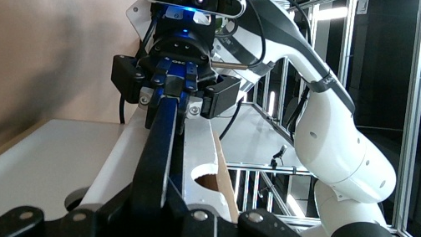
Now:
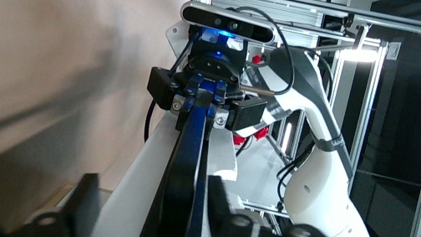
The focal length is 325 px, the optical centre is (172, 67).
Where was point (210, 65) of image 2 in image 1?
moved
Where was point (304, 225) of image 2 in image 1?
on the gripper
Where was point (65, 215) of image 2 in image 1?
on the gripper
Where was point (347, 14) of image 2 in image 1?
out of view
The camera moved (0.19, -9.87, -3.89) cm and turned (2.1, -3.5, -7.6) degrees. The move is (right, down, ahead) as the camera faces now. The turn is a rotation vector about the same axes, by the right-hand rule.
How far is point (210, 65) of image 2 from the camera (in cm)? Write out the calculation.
Same point in image 1: it moved, so can't triangulate
Depth by eye: about 36.7 cm
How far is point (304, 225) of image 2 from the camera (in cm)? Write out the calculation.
Same point in image 1: it moves with the camera, so can't triangulate
Depth by eye: about 11.2 cm
